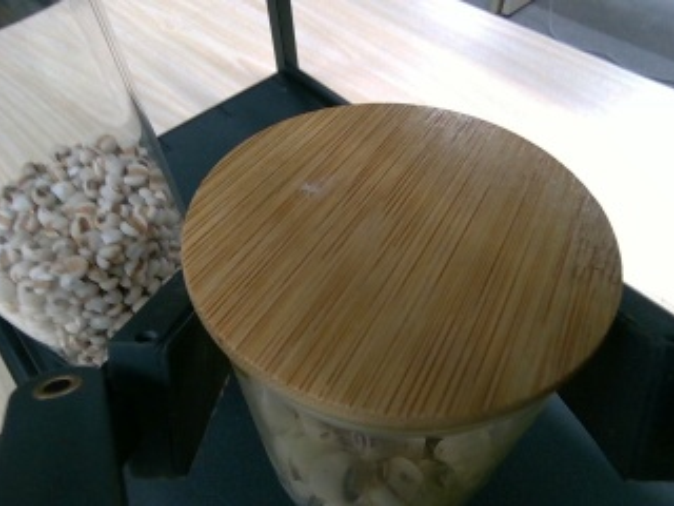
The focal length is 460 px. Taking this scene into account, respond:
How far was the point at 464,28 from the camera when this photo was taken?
1.276 ft

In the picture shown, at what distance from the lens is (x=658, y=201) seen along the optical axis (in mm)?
273

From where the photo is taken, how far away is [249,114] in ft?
1.043

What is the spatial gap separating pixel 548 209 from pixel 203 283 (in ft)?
0.183

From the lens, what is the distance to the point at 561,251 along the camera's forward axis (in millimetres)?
69

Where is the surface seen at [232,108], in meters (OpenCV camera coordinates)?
(-0.073, -0.101, 0.323)

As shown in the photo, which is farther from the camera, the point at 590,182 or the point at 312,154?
the point at 590,182

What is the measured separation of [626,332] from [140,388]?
0.246 feet

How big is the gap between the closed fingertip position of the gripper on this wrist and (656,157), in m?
0.279

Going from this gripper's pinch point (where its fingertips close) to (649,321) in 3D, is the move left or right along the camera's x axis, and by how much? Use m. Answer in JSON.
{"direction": "right", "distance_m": 0.038}

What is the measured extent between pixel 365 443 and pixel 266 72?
341 millimetres

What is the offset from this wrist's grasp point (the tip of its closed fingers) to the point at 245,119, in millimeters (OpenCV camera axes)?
(-74, -98, 203)

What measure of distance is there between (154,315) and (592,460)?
170 millimetres

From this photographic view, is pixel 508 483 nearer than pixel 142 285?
No

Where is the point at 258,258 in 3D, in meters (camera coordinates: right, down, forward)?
(-0.012, 0.001, 0.068)

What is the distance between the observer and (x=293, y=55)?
336 millimetres

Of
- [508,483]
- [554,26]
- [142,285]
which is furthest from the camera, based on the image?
[554,26]

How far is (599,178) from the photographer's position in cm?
28.5

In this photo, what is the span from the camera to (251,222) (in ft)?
0.239

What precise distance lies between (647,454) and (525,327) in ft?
0.109

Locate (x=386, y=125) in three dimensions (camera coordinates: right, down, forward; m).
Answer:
(0.010, -0.025, 0.091)

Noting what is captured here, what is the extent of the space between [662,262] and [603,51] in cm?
177.2

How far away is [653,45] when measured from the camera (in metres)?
1.643

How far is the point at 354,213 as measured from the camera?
2.91 inches

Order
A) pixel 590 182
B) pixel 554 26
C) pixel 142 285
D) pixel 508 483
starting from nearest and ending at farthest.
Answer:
pixel 142 285
pixel 508 483
pixel 590 182
pixel 554 26

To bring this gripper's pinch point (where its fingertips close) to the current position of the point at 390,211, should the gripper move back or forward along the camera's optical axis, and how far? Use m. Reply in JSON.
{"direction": "back", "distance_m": 0.038}

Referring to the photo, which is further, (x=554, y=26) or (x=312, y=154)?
(x=554, y=26)
